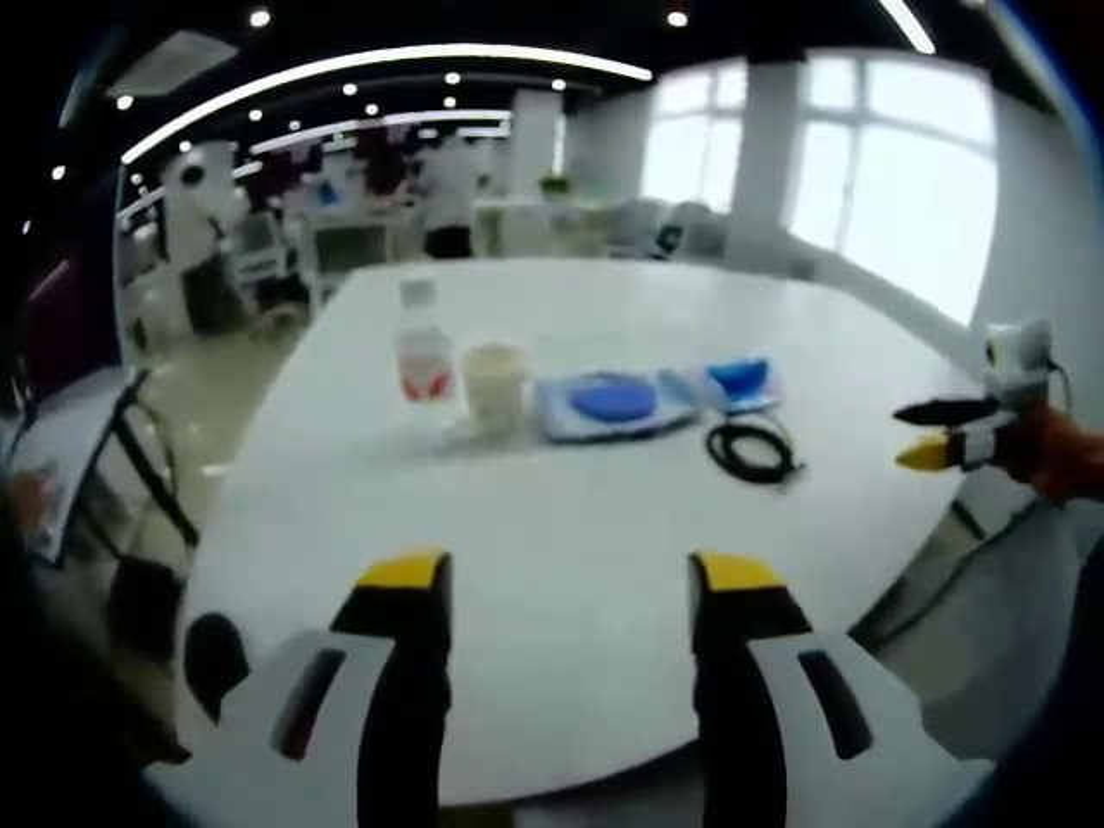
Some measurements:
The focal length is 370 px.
For the paper cup at pixel 495,370 to reach the location of the blue disc at pixel 608,397, what distances along the camera's left/right, up/down and forward/back are needed? In mm, please. Positive means left and down and forward.
=> -120, 25, 94
Quick one: the paper cup at pixel 495,370 wider than 33 mm?
=> Yes.
Is the bottle at pixel 423,349 to the right of the blue disc at pixel 608,397 or to the left of it, in the image?
=> left
The blue disc at pixel 608,397 is fixed in place. Closer to the camera or farther from it: which way does the bottle at pixel 423,349 have to go to reach it?
=> farther
